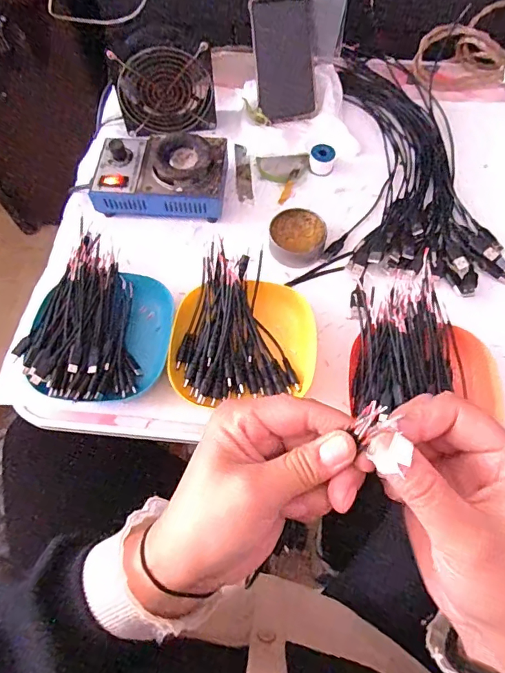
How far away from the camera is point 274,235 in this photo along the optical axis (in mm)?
520

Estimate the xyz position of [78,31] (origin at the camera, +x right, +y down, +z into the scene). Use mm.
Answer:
(-281, -493, 748)

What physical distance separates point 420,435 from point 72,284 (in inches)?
14.62

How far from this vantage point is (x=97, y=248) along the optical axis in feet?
1.582

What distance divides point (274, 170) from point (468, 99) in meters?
0.297

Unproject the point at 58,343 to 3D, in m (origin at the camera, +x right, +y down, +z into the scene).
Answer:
(-0.184, 0.007, 0.440)

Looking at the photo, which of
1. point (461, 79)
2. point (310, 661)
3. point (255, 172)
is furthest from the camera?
point (461, 79)

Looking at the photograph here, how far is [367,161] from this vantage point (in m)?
0.587

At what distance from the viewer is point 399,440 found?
0.216 m

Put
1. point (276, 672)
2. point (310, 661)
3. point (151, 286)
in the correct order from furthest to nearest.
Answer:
point (151, 286)
point (310, 661)
point (276, 672)

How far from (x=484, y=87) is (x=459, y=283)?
337 mm

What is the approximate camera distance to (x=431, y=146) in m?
0.591

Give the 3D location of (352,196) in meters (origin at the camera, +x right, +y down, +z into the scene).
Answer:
(0.123, -0.171, 0.566)

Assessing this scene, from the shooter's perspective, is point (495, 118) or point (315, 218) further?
point (495, 118)

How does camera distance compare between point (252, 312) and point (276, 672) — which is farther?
point (252, 312)

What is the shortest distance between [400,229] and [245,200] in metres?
0.187

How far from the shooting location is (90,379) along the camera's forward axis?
0.427 metres

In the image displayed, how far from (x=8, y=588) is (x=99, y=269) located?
0.302 m

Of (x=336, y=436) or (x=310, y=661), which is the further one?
(x=310, y=661)

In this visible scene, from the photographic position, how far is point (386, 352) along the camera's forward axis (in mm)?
434

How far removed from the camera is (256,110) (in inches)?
24.12

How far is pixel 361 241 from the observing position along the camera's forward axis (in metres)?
0.524

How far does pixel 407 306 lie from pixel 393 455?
0.861 ft
